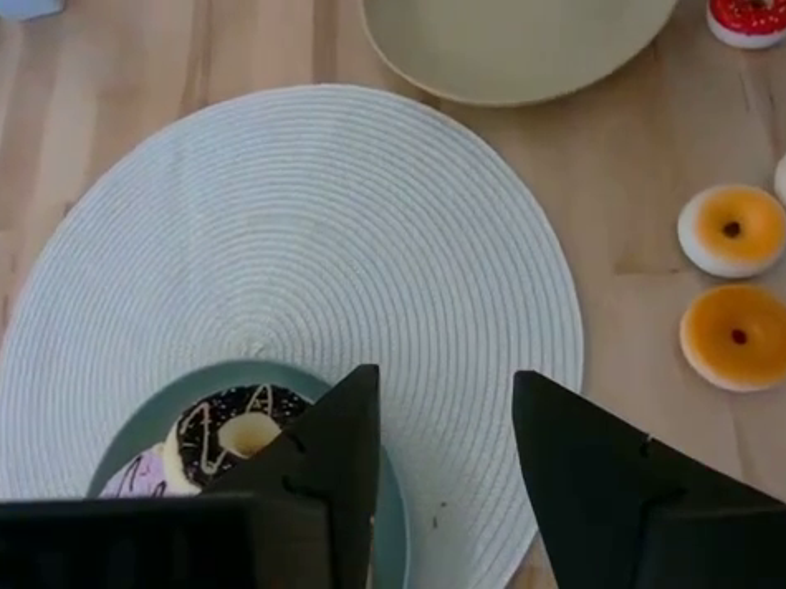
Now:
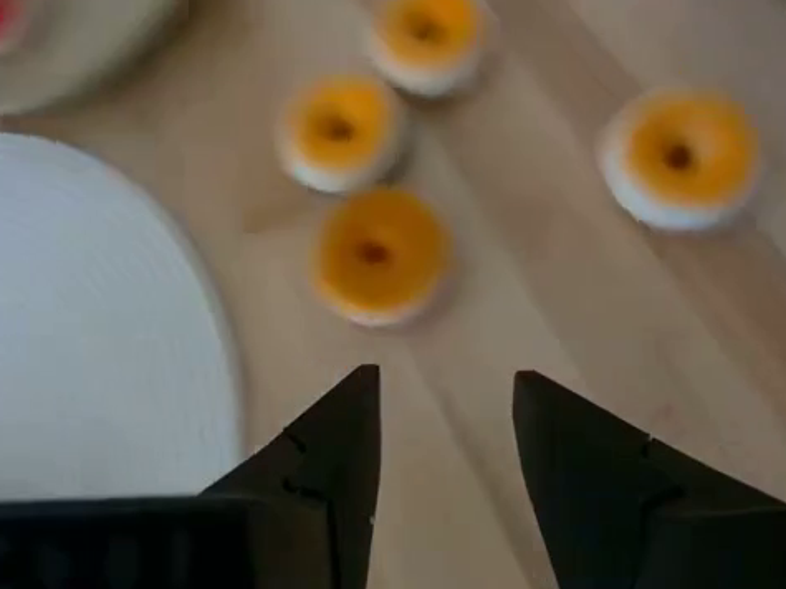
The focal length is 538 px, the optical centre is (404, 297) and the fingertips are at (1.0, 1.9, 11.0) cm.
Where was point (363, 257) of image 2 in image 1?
[729, 335]
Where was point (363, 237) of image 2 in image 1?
[735, 322]
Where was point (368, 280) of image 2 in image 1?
[725, 352]
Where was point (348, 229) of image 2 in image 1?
[725, 311]
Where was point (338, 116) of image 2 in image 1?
[734, 218]
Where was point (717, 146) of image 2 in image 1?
out of view
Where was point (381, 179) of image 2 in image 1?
[749, 277]
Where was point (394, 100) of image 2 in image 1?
[785, 222]
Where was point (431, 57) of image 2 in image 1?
out of view
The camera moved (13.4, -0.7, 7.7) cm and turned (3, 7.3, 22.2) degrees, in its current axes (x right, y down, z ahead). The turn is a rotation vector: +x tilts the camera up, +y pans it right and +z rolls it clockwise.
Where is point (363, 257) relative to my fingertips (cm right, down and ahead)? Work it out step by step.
Same point in image 1: (729, 335)
Lens distortion: small
Corrected for the turn = (729, 335) rotated by (-3, -7.3, -22.2) degrees = (639, 254)
Parallax in x = 639 - 363 = 276 px
Pixels from centre = 639 - 404 = 235 px
Depth = (focal length × move right - pixels from centre × move ahead) / parallax = (538 × 13.4 - 235 × 7.7) / 276 = (7209.2 - 1809.5) / 276 = 5399.7 / 276 = 19.6 cm
Right of the camera = (x - centre x) × depth / focal length = (363 - 404) × 19.6 / 538 = -1.5 cm
Down from the camera = (y - centre y) × depth / focal length = (257 - 297) × 19.6 / 538 = -1.5 cm
Offset = (right, down, depth) - fingertips = (-1.5, -1.5, 19.6) - (1.0, 1.9, 11.0) = (-2.5, -3.4, 8.6) cm
Between the fingers? no
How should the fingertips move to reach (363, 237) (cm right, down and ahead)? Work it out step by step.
Same point in image 1: (735, 322)
Lens distortion: small
Corrected for the turn = (735, 322) rotated by (-3, -7.3, -22.2) degrees = (639, 241)
Parallax in x = 639 - 363 = 276 px
Pixels from centre = 639 - 404 = 235 px
Depth = (focal length × move right - pixels from centre × move ahead) / parallax = (538 × 13.4 - 235 × 7.7) / 276 = (7209.2 - 1809.5) / 276 = 5399.7 / 276 = 19.6 cm
Right of the camera = (x - centre x) × depth / focal length = (363 - 404) × 19.6 / 538 = -1.5 cm
Down from the camera = (y - centre y) × depth / focal length = (237 - 297) × 19.6 / 538 = -2.2 cm
Offset = (right, down, depth) - fingertips = (-1.5, -2.2, 19.6) - (1.0, 1.9, 11.0) = (-2.5, -4.1, 8.6) cm
Between the fingers? no
